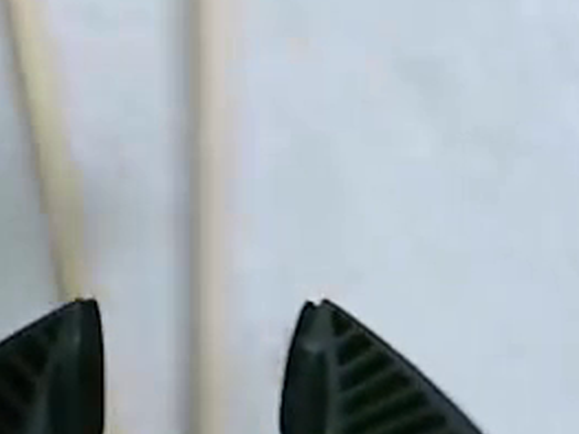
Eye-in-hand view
<question>I need to know which is nearer the camera, the spot at pixel (x=60, y=18) or the spot at pixel (x=500, y=360).</question>
<answer>The spot at pixel (x=60, y=18).</answer>
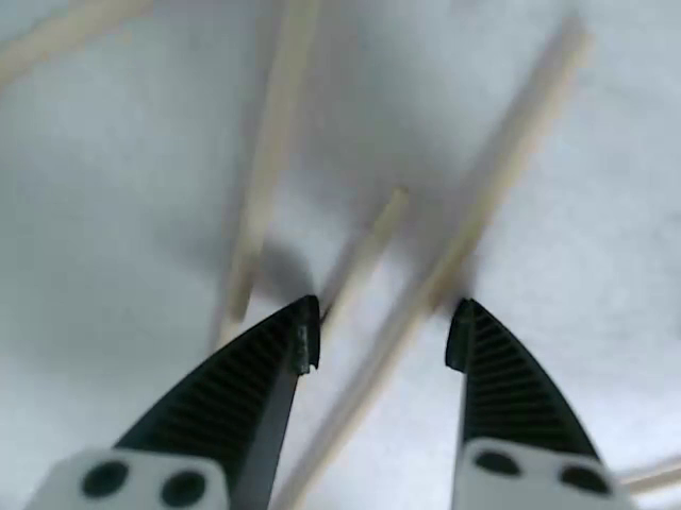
<question>I need to know which is nearer the camera, the spot at pixel (x=206, y=318) or the spot at pixel (x=288, y=134).</question>
<answer>The spot at pixel (x=288, y=134).</answer>
